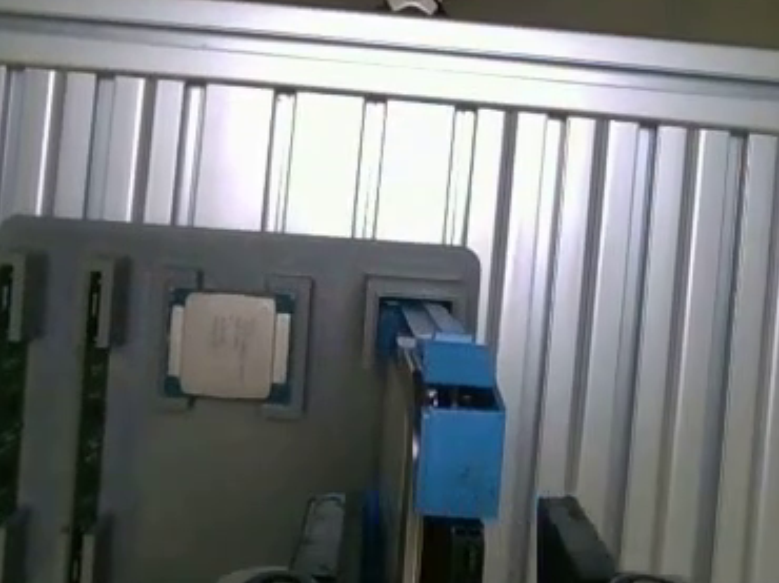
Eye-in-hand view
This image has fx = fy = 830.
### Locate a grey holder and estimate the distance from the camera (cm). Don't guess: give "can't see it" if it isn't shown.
(127, 264), 34.9 centimetres

